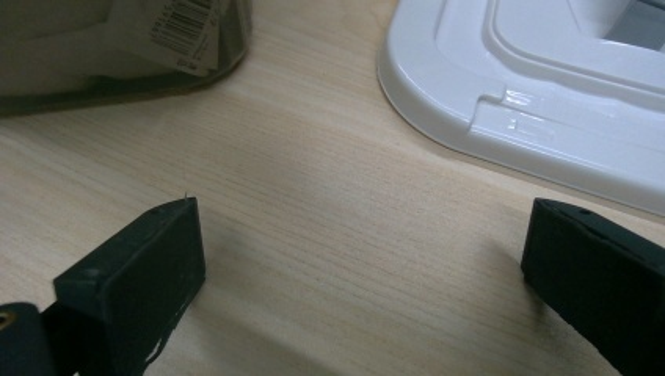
### Which is at a greater distance from the camera, point (x=149, y=101) or point (x=438, y=278)?
point (x=149, y=101)

### How far does point (x=502, y=292) lie from the point of view of this shot? Round it. Don't use digits.
four inches

### How far into the scene is point (x=651, y=124), counting from the camera? Round it. Don't use digits.
four inches

### Could you estimate how far point (x=585, y=91) is from the camera? Round it. Don't use digits.
five inches

### What's the distance to point (x=454, y=58) from the camera position? Round it. Don't use digits.
five inches

### In this photo, does point (x=443, y=75) lie less than 6 inches from the point the shot was taken from?
yes

